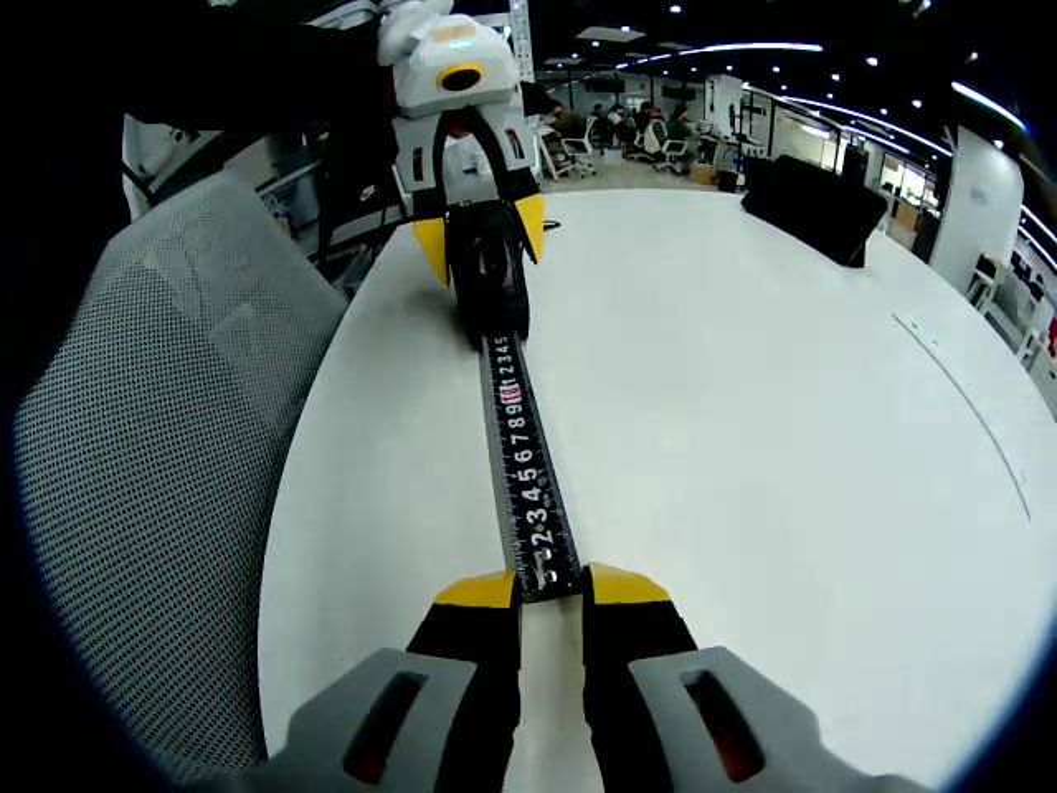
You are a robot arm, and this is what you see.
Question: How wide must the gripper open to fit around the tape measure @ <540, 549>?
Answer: 2.5 cm.

